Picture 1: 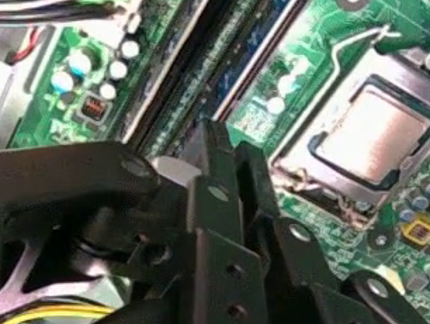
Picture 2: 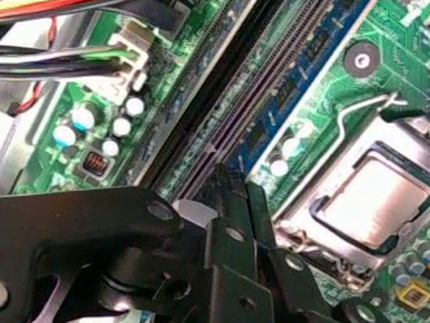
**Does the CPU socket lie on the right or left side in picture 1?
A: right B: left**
A

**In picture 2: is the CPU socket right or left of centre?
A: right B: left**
A

